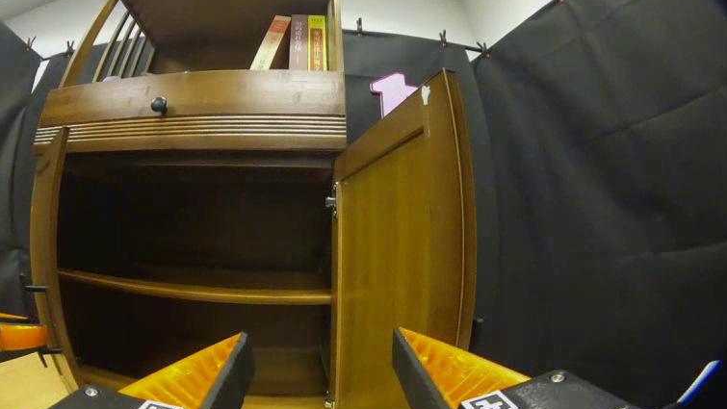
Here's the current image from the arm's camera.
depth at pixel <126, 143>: 355 mm
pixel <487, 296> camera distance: 975 mm
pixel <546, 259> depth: 822 mm
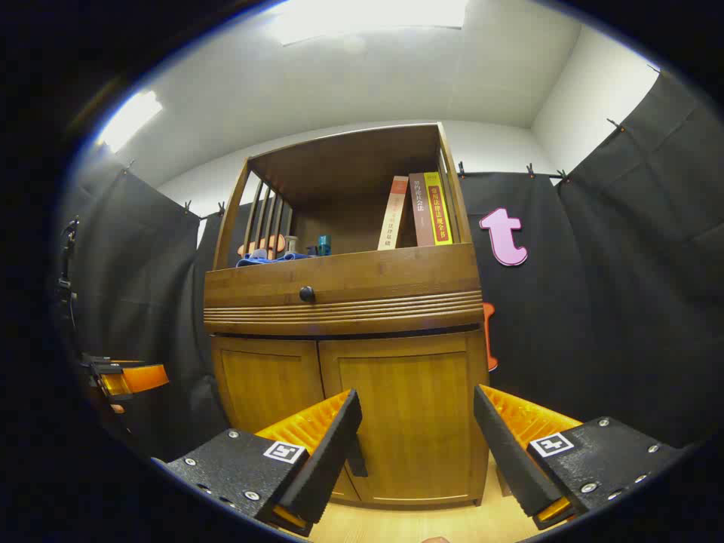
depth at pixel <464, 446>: 288 mm
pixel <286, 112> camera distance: 1867 mm
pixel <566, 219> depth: 812 mm
